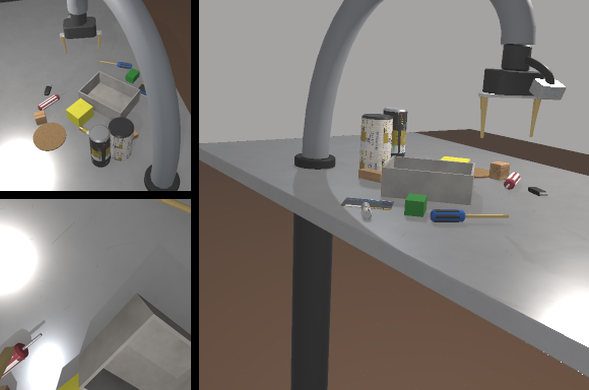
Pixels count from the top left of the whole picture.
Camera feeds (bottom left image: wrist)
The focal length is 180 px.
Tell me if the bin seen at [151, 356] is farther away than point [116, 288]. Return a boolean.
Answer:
true
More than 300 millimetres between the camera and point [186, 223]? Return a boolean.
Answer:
false
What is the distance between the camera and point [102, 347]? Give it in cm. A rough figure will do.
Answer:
21
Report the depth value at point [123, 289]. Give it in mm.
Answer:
218
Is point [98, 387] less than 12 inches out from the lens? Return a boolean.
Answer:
true
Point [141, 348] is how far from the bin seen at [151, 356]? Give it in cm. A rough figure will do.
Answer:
2
